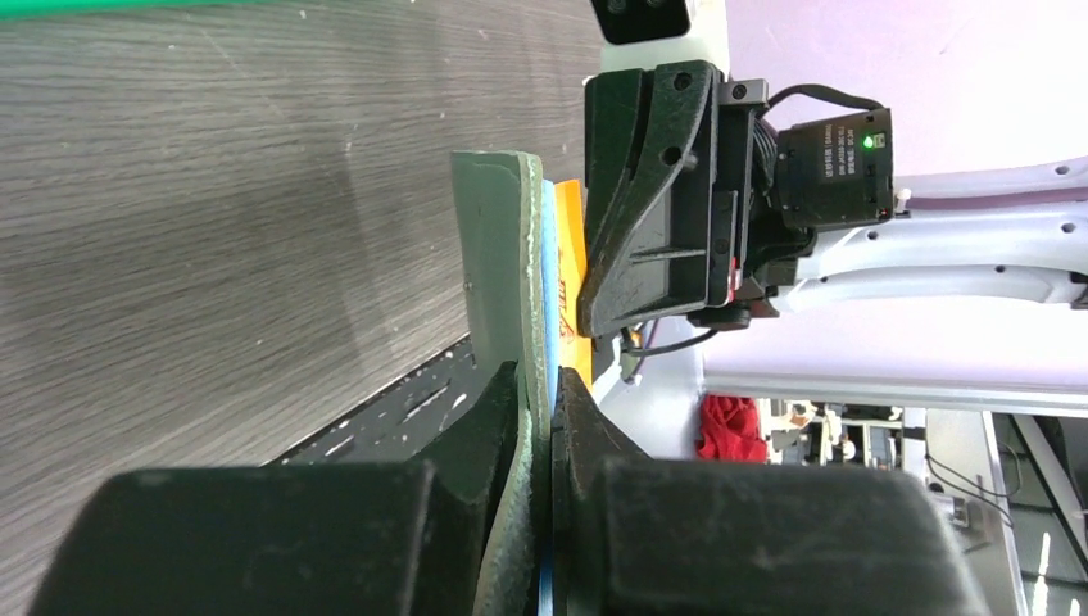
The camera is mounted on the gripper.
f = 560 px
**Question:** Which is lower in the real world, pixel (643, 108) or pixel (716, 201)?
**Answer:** Pixel (643, 108) is lower.

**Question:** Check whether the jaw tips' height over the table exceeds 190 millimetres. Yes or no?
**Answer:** No.

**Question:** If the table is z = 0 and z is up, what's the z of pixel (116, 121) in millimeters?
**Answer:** It's 0 millimetres up.

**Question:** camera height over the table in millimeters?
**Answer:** It's 203 millimetres up.

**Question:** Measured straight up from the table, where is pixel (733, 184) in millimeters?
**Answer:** Its height is 160 millimetres.

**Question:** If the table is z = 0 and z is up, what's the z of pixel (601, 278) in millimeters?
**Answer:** Its height is 128 millimetres.

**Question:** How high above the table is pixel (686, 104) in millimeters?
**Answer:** Its height is 148 millimetres.

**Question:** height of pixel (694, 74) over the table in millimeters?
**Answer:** Its height is 151 millimetres.

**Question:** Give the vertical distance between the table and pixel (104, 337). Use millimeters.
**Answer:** It's 0 millimetres up.

